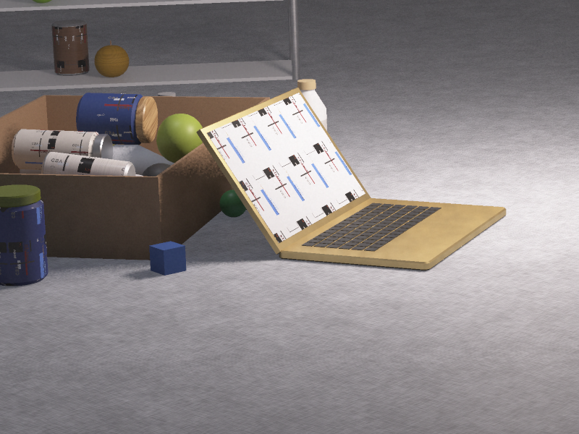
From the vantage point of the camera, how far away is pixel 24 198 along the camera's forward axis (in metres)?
2.800

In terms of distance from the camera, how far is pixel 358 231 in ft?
9.835

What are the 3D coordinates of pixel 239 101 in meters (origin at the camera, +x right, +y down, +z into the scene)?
(-0.083, -0.192, 3.472)

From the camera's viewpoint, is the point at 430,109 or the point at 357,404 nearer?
the point at 357,404

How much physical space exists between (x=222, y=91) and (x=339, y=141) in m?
0.582

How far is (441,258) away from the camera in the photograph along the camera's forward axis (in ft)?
9.402

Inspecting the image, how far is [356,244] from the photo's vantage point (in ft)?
9.600

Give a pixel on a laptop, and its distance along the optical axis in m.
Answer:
(328, 194), 3.101 m

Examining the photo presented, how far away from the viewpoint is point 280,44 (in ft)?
15.635

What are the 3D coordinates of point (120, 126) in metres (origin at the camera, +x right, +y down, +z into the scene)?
(-0.268, -0.143, 3.305)

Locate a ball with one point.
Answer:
(231,204)

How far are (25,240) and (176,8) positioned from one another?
8.737 ft

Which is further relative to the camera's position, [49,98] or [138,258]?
[49,98]

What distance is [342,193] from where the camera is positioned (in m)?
3.138

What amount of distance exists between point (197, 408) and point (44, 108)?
134.9cm

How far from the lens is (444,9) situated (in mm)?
5205

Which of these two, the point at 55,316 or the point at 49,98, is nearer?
the point at 55,316

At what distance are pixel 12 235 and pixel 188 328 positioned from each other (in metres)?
0.339

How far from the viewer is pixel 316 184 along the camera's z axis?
121.65 inches
